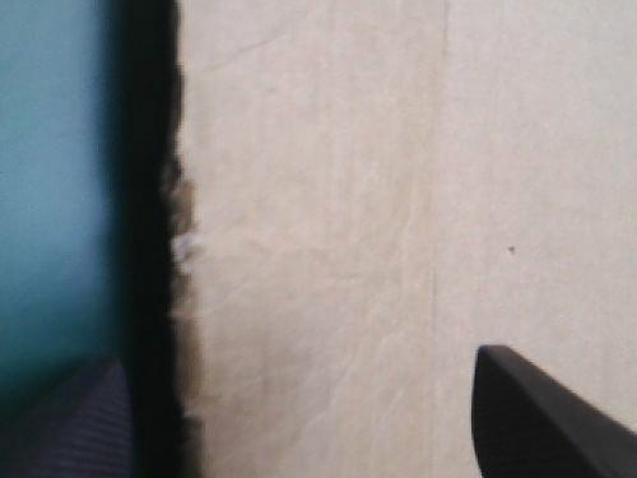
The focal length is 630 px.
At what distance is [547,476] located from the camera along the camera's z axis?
0.091 meters

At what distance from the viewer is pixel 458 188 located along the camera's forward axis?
192mm

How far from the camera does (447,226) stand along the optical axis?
19.0 centimetres

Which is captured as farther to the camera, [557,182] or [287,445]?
[557,182]

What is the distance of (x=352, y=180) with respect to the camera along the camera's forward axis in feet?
0.503

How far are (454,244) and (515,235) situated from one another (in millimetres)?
34

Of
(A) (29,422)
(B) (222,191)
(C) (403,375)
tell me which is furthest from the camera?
(C) (403,375)

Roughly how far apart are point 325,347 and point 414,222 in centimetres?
4.7

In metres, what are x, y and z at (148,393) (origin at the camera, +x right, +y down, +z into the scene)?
(-0.034, 0.031, 0.124)

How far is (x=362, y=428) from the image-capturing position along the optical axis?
0.165m

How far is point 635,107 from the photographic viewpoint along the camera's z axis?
0.269 meters

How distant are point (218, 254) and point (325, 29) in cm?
5.8

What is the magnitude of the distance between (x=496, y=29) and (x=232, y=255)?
0.123 m

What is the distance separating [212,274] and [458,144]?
0.320ft

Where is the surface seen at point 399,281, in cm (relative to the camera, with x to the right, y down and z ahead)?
(2.2, 1.1, 17.0)

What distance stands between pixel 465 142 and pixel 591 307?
4.22 inches

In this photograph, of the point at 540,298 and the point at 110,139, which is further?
the point at 540,298

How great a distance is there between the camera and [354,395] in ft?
0.524

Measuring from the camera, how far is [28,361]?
0.355 feet

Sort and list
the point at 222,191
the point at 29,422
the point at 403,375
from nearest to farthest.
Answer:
the point at 29,422 → the point at 222,191 → the point at 403,375

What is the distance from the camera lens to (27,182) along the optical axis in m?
0.106

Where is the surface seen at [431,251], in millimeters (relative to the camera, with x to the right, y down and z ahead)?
(32, 4, 184)

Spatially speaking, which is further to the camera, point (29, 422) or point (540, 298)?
point (540, 298)
